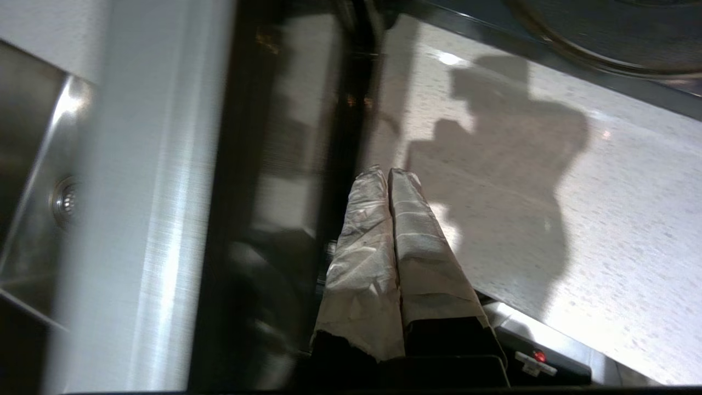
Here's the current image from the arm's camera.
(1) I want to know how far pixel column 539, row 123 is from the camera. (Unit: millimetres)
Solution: Depth: 338 mm.
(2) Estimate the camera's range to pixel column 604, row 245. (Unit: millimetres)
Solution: It's roughly 335 mm from the lens.
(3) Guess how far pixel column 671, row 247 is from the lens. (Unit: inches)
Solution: About 12.8 in from the camera.
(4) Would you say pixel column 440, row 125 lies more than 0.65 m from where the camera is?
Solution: no
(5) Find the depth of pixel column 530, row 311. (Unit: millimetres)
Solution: About 347 mm from the camera.
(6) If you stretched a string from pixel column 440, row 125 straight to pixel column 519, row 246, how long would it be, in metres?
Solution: Somewhere around 0.141 m.
